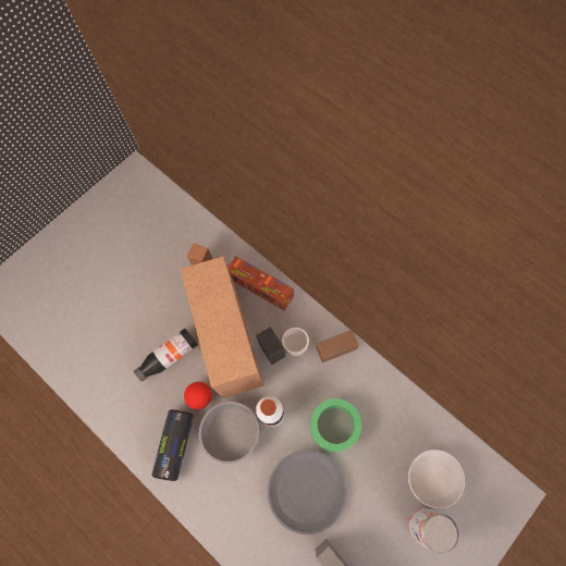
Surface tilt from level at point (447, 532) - 0 deg
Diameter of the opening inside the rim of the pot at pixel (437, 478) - 4.2 in
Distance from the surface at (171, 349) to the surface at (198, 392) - 4.4 in
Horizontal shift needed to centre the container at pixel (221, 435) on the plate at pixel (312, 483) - 7.6 in
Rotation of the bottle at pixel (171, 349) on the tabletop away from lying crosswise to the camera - 38 deg
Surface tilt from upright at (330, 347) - 89 deg
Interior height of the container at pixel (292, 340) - 1.1 in
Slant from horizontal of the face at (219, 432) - 0 deg
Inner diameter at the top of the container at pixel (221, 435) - 4.4 in
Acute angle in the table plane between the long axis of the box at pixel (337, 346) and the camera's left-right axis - 21 deg
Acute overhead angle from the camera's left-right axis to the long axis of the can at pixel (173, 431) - 79 deg
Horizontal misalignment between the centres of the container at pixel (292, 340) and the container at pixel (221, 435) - 9.2 in
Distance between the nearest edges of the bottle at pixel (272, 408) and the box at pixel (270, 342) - 3.1 in
